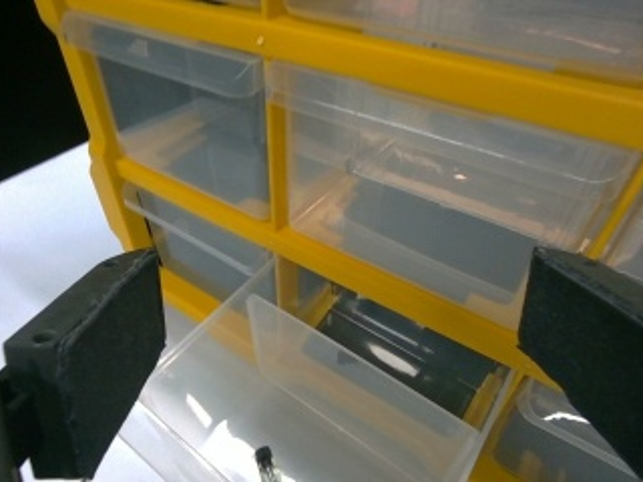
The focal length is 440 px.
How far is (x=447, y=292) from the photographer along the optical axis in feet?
0.592

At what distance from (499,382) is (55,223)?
0.394 m

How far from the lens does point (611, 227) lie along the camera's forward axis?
0.127 metres

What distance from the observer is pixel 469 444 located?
164mm

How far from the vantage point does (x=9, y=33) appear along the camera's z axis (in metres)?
0.448

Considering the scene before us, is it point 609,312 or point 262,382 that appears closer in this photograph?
point 609,312

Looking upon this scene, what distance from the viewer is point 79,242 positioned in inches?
14.92

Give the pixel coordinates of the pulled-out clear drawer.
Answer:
(322, 400)

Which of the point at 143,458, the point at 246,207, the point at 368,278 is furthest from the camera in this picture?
the point at 143,458

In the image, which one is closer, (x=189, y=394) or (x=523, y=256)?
(x=523, y=256)

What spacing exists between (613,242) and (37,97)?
0.581 m

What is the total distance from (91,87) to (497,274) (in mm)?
220

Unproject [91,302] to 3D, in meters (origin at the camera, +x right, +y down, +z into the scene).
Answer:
(-0.039, 0.010, 0.072)

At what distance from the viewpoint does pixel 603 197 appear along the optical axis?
120mm

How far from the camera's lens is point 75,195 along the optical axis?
43.2cm

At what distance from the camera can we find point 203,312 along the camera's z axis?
0.294 m

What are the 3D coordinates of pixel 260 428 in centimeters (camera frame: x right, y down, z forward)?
(-3.7, 11.2, 25.9)

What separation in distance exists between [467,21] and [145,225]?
24.6 centimetres
